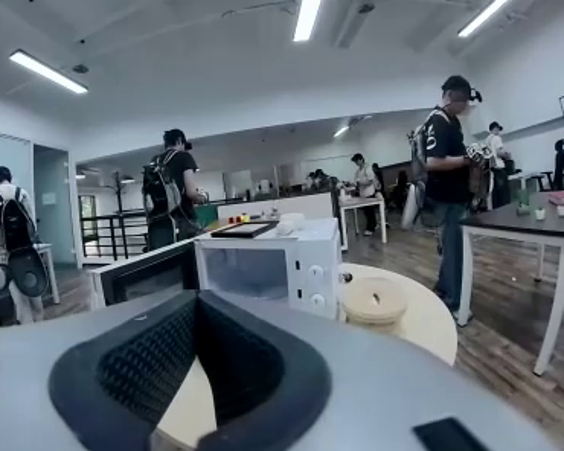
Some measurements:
From the camera's point of view, is pixel 134,133 more than 7.8 m away? Answer in JSON.
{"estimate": false}
Depth estimate for pixel 165,160, please. Report lengths in m. Answer in JSON.
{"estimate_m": 1.55}
Verify: pixel 377,233 has smaller depth from the camera than pixel 224,267. Answer in JSON.
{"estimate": false}
Depth reading at pixel 390,264? Report lengths in m. Answer in JSON.
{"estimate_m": 3.22}
Tell me if pixel 55,270 is nearer to the camera than 2 m. Answer in JSON.
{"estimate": false}
distance from camera to pixel 272,55? Report lengths in m. Answer in JSON.
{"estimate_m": 3.29}
